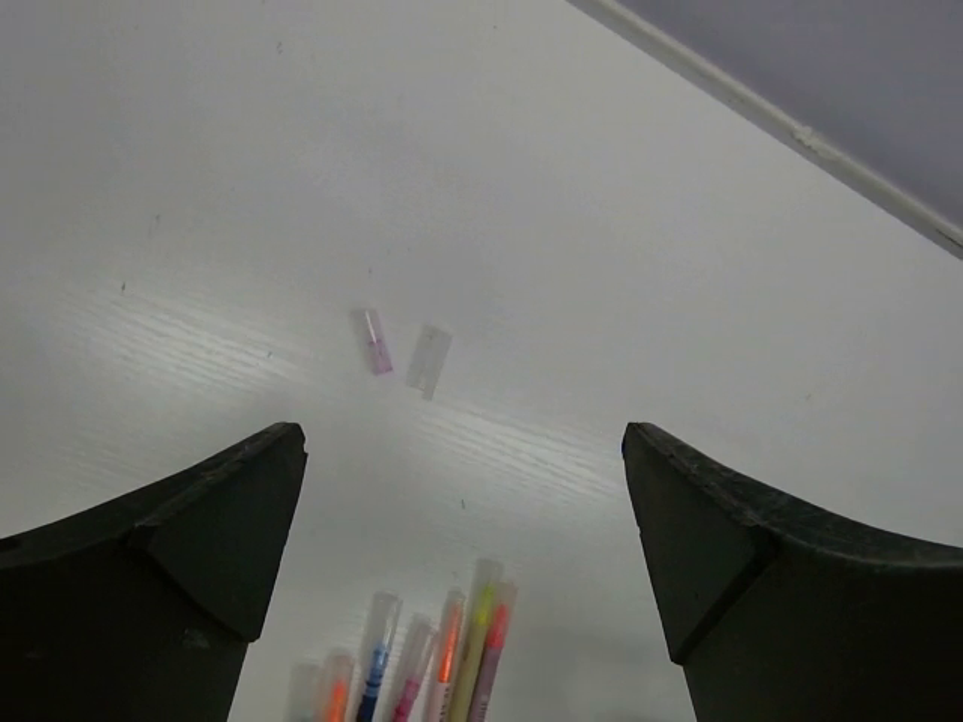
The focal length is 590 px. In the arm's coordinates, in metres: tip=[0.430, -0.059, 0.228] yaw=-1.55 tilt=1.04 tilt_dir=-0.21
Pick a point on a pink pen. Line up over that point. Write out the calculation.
Pink pen: at (413, 668)
Where the gripper would land: (348, 433)
Error right in the image ≈ 0.040 m
Error up in the image ≈ -0.142 m
Image right, in the arm's axes = (cos(yaw), sin(yaw)) = (cos(-1.55), sin(-1.55)) = (0.021, -1.000)
Image up, in the arm's axes = (-sin(yaw), cos(yaw)) = (1.000, 0.021)
Move = error right × image right + error up × image up = 0.040 × (0.021, -1.000) + (-0.142) × (1.000, 0.021) = (-0.141, -0.043) m
Goal = tip + move = (0.430, -0.059) + (-0.141, -0.043) = (0.289, -0.102) m
Distance to move = √((-0.141)² + (-0.043)²) = 0.147 m
Already lined up (within 0.02 m)? 0.147 ≥ 0.02, so no
